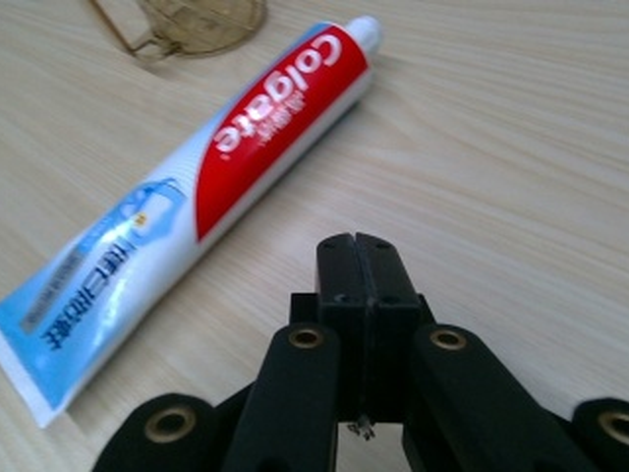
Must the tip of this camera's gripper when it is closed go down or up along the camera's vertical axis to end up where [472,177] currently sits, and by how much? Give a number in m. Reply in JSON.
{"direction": "up", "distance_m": 0.031}

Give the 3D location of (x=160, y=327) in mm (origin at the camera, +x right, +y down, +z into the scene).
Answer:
(-58, 34, 159)

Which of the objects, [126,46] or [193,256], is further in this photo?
[126,46]

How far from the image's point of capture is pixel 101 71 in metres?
0.26

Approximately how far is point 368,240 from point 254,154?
8.0cm

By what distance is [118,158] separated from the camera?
21.3 centimetres

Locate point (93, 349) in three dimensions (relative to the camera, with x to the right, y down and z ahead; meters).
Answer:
(-0.073, 0.038, 0.141)

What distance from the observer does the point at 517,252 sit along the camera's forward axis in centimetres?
15.7

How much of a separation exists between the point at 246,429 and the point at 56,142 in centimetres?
23.1

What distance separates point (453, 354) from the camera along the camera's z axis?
0.07 metres

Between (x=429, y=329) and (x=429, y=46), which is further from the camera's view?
(x=429, y=46)

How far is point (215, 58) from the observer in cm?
24.9

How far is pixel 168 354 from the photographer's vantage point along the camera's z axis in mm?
153

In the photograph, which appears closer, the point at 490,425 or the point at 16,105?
the point at 490,425

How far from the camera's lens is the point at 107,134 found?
0.736ft

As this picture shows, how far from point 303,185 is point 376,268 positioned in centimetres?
10.6

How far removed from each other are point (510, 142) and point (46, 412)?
203mm

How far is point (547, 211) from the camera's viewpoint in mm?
165

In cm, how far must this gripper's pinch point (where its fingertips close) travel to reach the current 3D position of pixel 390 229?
6.2

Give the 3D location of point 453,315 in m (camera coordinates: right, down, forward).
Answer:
(0.048, 0.027, 0.148)

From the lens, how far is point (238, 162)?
163 millimetres

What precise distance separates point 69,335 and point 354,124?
147mm

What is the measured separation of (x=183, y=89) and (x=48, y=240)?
0.11 meters

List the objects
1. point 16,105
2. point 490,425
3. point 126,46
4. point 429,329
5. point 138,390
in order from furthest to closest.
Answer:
point 16,105
point 126,46
point 138,390
point 429,329
point 490,425

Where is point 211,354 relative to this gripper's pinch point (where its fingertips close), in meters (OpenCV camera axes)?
(-0.044, 0.036, 0.039)

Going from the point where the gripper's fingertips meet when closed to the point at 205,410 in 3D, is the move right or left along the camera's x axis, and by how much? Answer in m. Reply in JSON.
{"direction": "left", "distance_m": 0.022}

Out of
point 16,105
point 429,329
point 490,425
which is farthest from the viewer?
point 16,105
